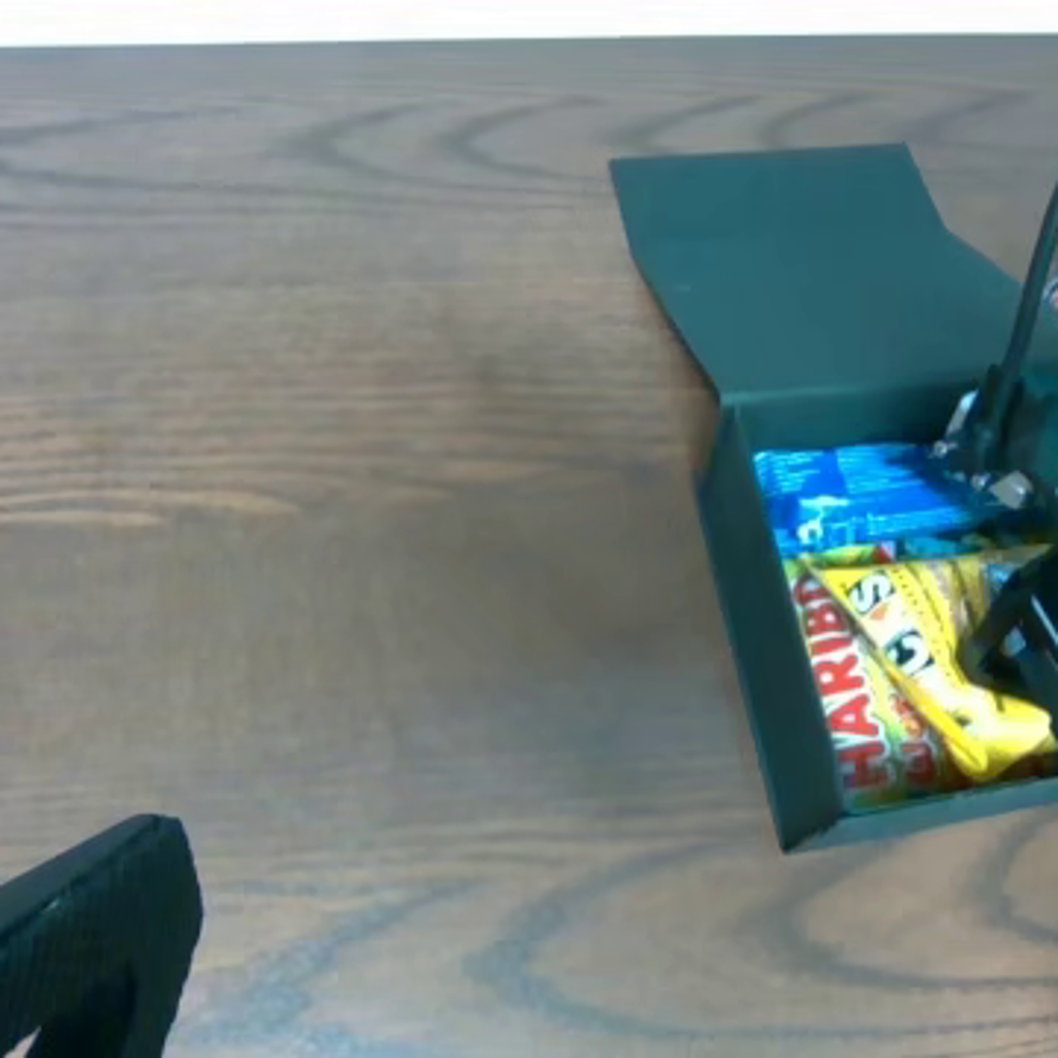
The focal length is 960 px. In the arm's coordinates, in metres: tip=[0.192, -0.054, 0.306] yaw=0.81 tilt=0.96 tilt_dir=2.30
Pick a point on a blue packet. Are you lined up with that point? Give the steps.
Blue packet: at (865, 495)
Going straight down, the gripper lands at: (533, 1001)
Gap right in the image: about 0.140 m
Gap up in the image: about 0.212 m
Image right, in the arm's axes = (cos(yaw), sin(yaw)) = (cos(0.81), sin(0.81)) = (0.689, 0.724)
Image up, in the arm's axes = (-sin(yaw), cos(yaw)) = (-0.724, 0.689)
Move = gap right * image right + gap up * image up = 0.140 * (0.689, 0.724) + 0.212 * (-0.724, 0.689) = (-0.057, 0.247) m
Target = tip + move = (0.192, -0.054) + (-0.057, 0.247) = (0.135, 0.193) m
Length of the move = sqrt((-0.057)^2 + 0.247^2) = 0.253 m
Lined up (within 0.02 m)? 0.253 >= 0.02, so no
